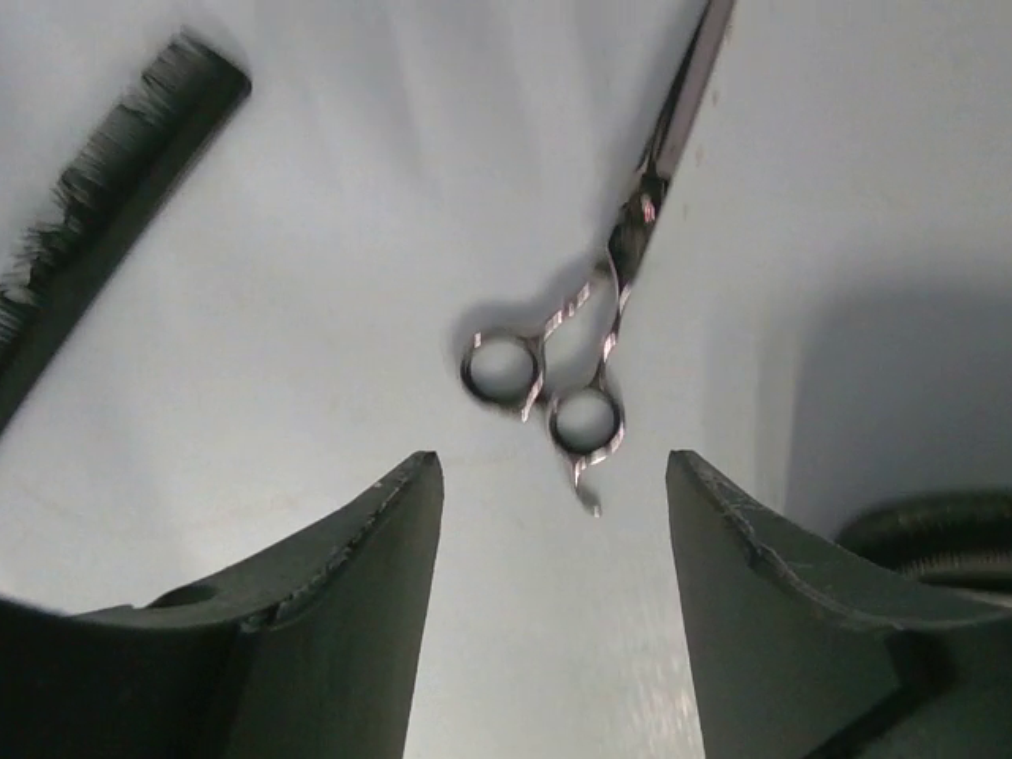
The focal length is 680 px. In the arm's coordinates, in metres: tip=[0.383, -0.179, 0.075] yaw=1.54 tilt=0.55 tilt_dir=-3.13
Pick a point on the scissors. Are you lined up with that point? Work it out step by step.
Scissors: pixel (514, 399)
Spot straight below the gripper: (559, 377)
Error right in the image ≈ -0.014 m
Error up in the image ≈ -0.006 m
Image right, in the arm's axes = (cos(yaw), sin(yaw)) = (cos(1.54), sin(1.54)) = (0.031, 1.000)
Image up, in the arm's axes = (-sin(yaw), cos(yaw)) = (-1.000, 0.031)
Move = error right * image right + error up * image up = -0.014 * (0.031, 1.000) + (-0.006) * (-1.000, 0.031) = (0.006, -0.014) m
Goal = tip + move = (0.383, -0.179) + (0.006, -0.014) = (0.389, -0.193) m
Length of the move = sqrt(0.006^2 + (-0.014)^2) = 0.015 m
Lined up (within 0.02 m)? 0.015 < 0.02, so yes
